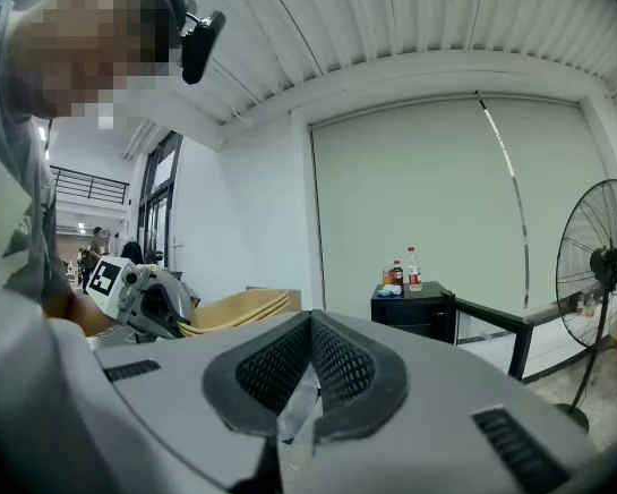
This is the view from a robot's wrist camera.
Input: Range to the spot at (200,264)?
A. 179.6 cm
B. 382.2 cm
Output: A.
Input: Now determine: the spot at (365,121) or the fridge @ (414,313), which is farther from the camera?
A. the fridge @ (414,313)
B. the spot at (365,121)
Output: B.
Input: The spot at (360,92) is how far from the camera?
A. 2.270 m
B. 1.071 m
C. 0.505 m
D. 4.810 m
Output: B.
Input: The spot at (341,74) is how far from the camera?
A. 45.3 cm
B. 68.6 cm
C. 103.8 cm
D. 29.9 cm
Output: C.
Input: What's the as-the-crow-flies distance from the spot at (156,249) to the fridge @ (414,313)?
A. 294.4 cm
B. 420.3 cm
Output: B.
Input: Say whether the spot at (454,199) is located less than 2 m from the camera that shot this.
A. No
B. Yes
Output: B.
